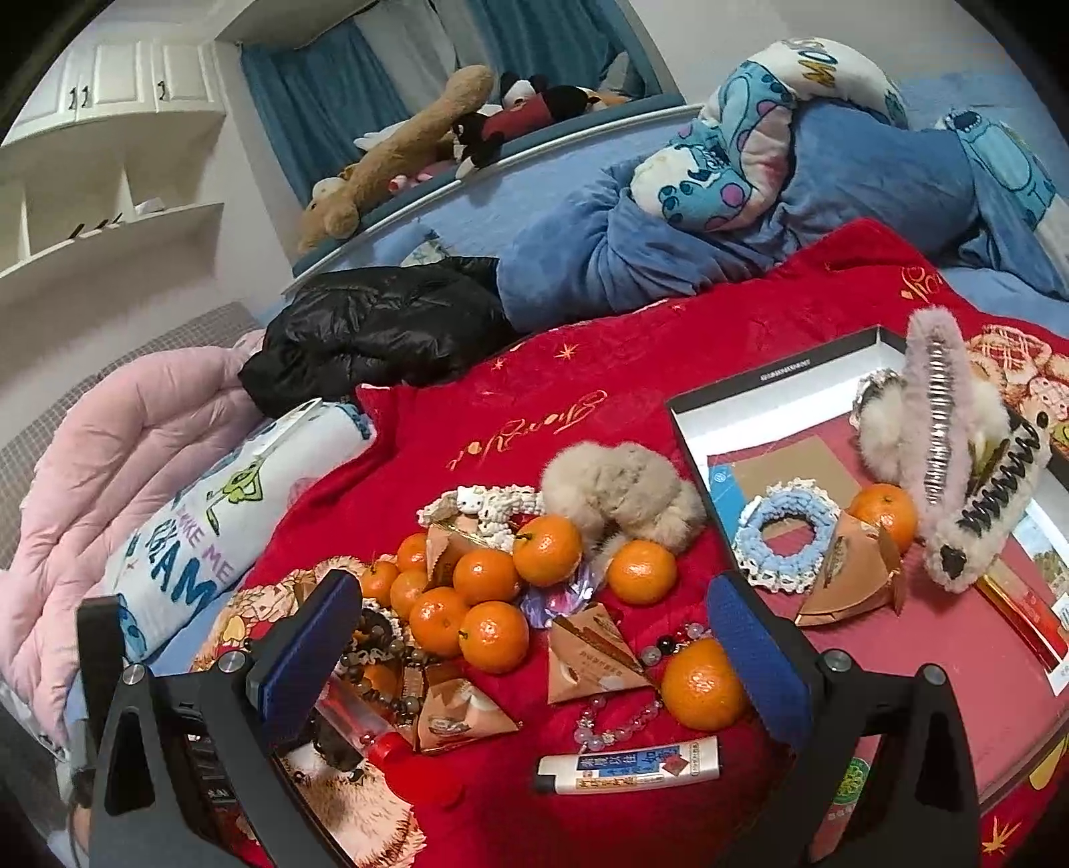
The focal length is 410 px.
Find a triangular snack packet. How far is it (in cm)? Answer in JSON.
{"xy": [595, 658], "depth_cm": 15.7}
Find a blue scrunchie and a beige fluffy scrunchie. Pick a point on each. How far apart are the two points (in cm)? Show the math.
Blue scrunchie: at (786, 541), depth ≈ 18.6 cm
Beige fluffy scrunchie: at (622, 495), depth ≈ 21.9 cm
Offset across the image ≈ 9.0 cm
Depth offset = 21.9 - 18.6 = 3.3 cm
Distance = √(offset across the image² + depth offset²) = √(9.0² + 3.3²) = 9.6 cm
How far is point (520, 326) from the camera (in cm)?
78.2
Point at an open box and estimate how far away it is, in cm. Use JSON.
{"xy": [769, 381], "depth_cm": 27.9}
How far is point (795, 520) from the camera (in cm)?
19.3
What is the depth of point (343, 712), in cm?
17.4
